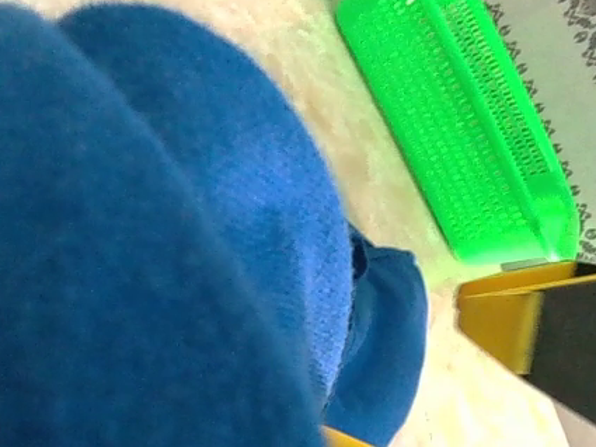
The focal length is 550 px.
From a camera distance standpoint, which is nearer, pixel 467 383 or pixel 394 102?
pixel 467 383

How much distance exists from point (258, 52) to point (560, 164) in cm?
48.2

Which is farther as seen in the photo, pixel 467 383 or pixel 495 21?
pixel 495 21

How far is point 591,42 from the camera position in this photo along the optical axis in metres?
0.714

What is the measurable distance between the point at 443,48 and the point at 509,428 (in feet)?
1.176

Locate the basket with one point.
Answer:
(450, 119)

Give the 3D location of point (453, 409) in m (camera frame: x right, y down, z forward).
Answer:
(0.127, 0.153, 0.449)

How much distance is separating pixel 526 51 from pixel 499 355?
0.646 m

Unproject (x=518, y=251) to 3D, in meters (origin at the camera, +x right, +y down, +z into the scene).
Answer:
(0.206, 0.027, 0.526)

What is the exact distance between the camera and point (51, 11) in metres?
0.274

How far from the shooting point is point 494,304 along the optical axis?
0.228 m

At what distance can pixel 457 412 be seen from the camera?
1.492ft

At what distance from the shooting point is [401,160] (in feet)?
1.868

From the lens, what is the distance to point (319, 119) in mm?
460

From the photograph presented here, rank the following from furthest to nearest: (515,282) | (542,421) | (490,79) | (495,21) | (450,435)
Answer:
(495,21) → (490,79) → (542,421) → (450,435) → (515,282)

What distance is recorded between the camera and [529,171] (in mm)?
715

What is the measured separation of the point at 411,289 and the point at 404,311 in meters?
0.020

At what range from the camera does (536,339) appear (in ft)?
0.706
